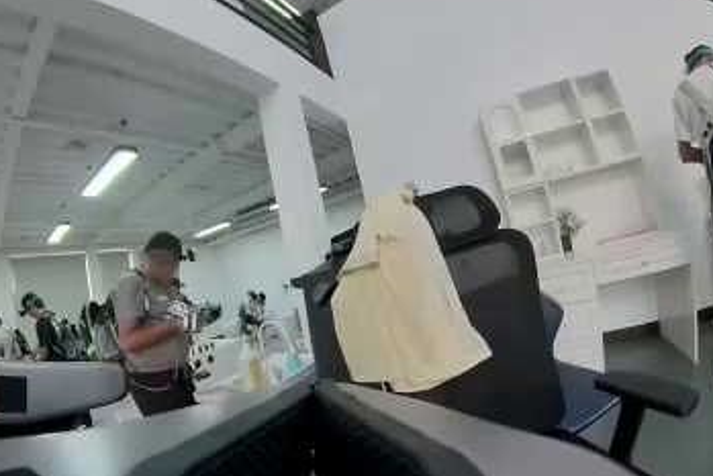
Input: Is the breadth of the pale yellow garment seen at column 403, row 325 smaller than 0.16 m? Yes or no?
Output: No
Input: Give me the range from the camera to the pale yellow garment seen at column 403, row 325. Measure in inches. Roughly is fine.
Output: Approximately 26 in
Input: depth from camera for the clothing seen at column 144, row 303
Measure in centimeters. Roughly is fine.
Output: Approximately 140 cm
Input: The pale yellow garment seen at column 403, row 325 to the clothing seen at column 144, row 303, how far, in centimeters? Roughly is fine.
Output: Approximately 130 cm
